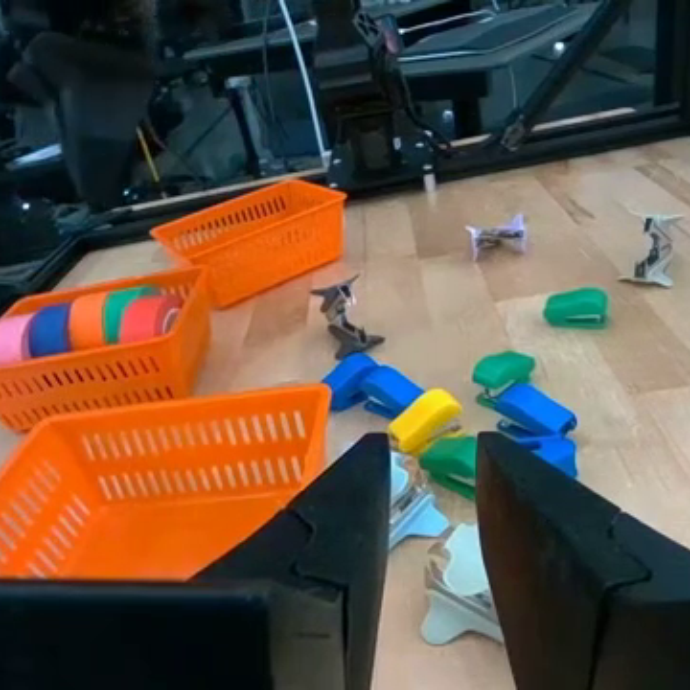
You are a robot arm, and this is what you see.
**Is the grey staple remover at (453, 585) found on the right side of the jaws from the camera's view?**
Yes.

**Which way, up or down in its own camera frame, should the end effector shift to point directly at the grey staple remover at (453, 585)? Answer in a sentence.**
To line up on the grey staple remover at (453, 585), the camera view shows the gripper should go down.

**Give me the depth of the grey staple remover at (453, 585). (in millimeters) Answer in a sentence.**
The camera is separated from the grey staple remover at (453, 585) by 210 mm.

